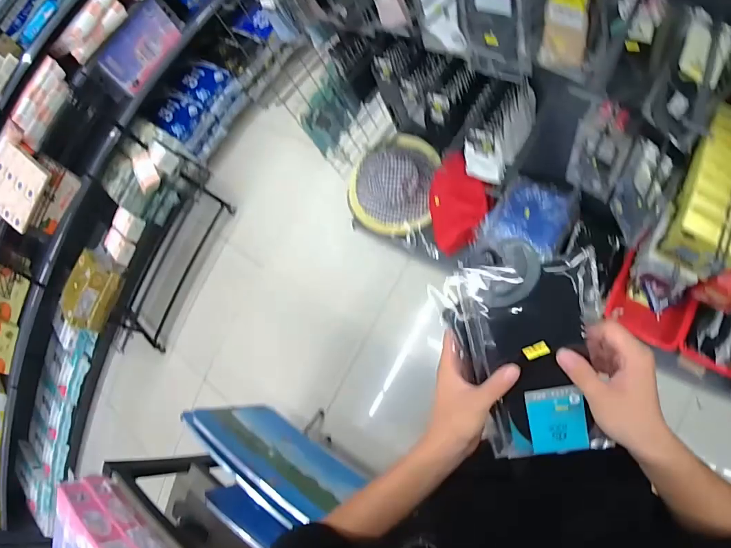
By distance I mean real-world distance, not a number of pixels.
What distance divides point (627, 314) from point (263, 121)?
195.3 cm

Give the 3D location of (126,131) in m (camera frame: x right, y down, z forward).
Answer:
(-1.363, -0.713, 1.974)

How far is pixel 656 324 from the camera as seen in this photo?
1.098 meters

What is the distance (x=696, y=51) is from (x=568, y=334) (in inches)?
19.60

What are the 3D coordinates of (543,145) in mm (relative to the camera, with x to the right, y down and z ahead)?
(489, -359, 1071)

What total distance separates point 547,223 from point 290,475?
1.039 m

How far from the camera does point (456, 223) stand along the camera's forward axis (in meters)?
1.362

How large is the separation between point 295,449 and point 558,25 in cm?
127.3

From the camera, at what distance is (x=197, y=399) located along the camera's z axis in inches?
68.72

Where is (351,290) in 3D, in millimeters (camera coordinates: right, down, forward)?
(-59, 67, 1740)

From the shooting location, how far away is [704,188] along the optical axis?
0.504 meters

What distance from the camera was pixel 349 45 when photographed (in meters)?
1.002

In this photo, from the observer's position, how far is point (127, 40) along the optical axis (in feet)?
4.871

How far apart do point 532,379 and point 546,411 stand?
1.55 inches

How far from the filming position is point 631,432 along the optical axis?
29.7 centimetres

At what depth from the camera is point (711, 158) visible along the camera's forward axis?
508mm

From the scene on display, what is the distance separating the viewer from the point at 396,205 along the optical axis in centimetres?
142.5
